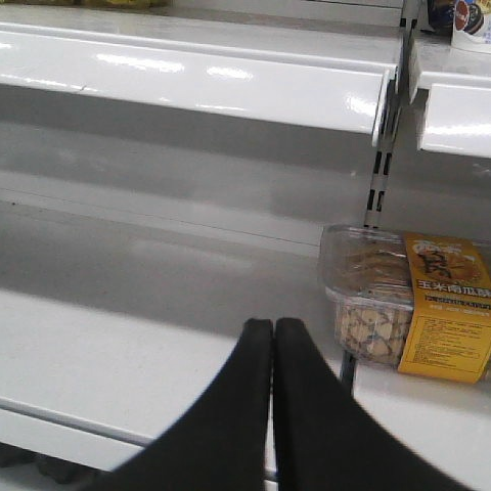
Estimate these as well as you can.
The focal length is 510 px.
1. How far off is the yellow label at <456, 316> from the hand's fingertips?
35.3 centimeters.
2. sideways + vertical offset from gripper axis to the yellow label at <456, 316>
15.8 centimeters right and 15.4 centimeters down.
